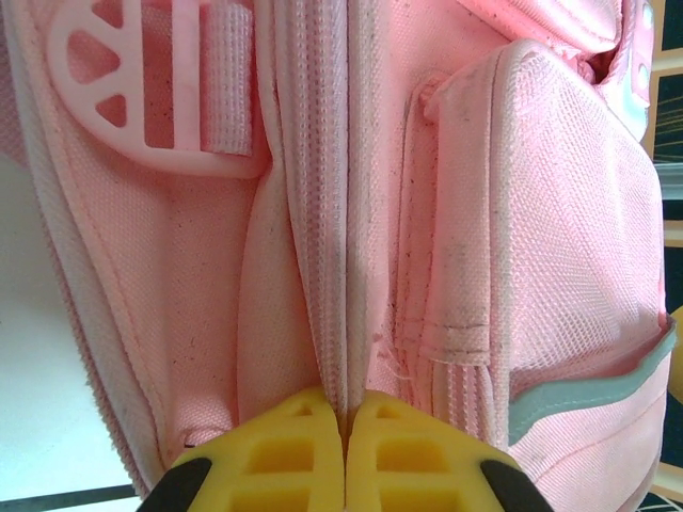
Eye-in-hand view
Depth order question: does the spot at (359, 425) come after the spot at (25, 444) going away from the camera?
No.
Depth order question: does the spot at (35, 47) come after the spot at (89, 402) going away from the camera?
No.
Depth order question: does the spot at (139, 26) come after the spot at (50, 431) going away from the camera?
No.
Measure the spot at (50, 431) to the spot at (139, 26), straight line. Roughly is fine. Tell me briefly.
It's about 10 cm.
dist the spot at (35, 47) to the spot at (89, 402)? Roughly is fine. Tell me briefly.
roughly 9 cm
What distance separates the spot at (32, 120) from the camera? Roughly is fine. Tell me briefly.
The spot at (32, 120) sits about 7 cm away.
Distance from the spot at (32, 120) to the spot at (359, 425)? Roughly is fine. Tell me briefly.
Roughly 8 cm in a straight line.
